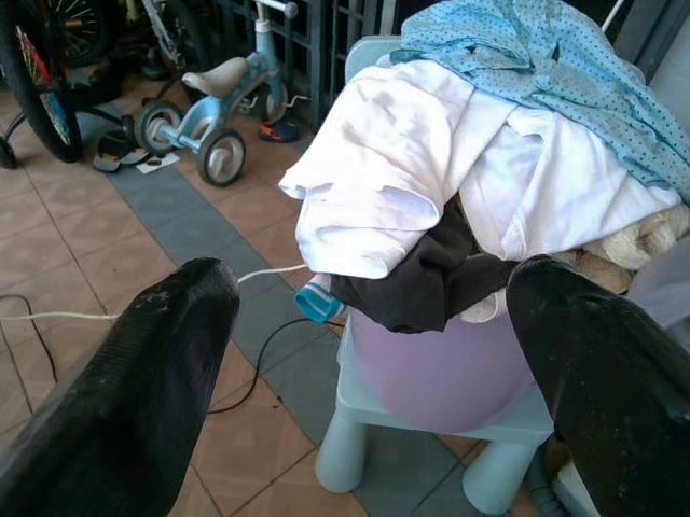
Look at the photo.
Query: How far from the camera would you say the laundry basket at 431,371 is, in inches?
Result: 18.5
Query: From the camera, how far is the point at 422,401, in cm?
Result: 51.7
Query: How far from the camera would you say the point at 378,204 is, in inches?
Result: 11.7
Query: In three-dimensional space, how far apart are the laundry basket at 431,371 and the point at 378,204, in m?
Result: 0.244
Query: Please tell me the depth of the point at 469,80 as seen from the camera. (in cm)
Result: 38.3
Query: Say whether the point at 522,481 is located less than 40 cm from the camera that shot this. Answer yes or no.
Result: no
